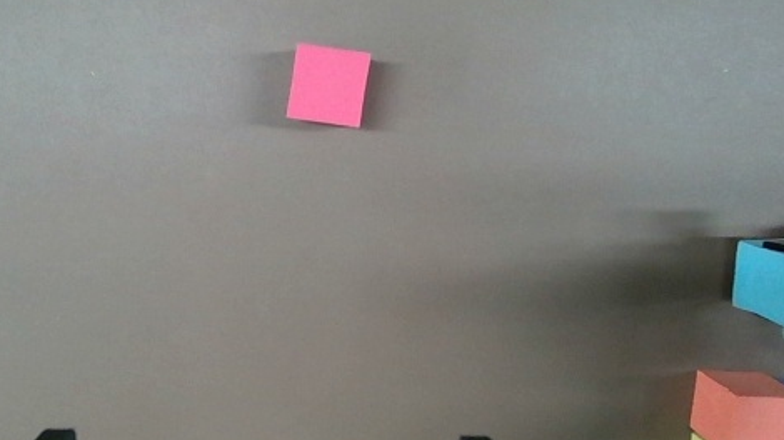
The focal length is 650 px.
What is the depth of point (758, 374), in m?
0.605
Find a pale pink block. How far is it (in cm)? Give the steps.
Pixel: (327, 92)
Opposite edges: (323, 121), (334, 49)
Span in pixels = √((334 - 323)² + (121 - 49)²) = 73 px
Actual span ≈ 5.8 cm
Depth = focal length · actual span / span in pixels = 650 · 5.8 / 73 = 51.6 cm
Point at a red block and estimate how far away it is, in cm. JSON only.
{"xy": [749, 417], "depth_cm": 55.8}
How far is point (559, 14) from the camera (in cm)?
56.2
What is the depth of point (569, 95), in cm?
57.3
